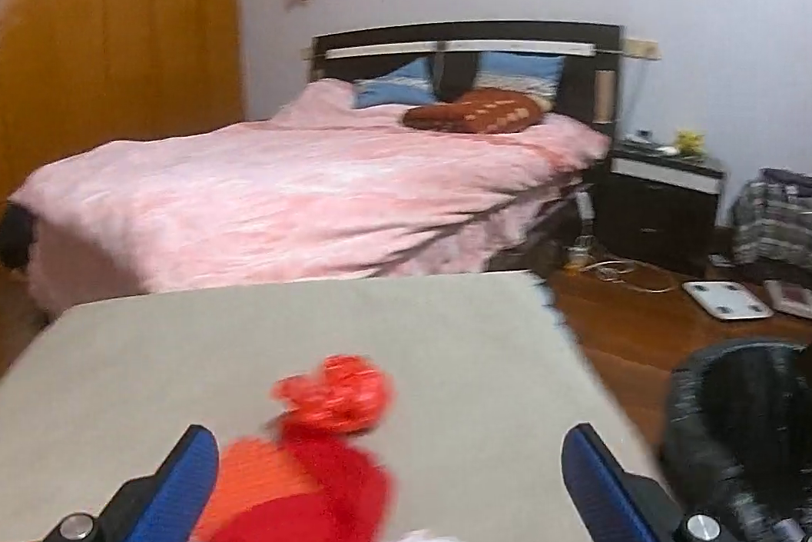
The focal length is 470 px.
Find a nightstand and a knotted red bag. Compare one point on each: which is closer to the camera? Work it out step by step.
Nightstand: pixel (665, 188), depth ≈ 163.8 cm
Knotted red bag: pixel (339, 392), depth ≈ 31.0 cm
Compare the depths: 31.0 < 163.8
Answer: knotted red bag
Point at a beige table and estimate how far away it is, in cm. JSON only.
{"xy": [158, 388], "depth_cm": 36.8}
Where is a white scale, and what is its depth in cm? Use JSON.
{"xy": [727, 300], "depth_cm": 148.1}
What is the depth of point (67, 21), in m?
2.06
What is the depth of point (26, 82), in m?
2.00
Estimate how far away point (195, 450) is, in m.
0.10
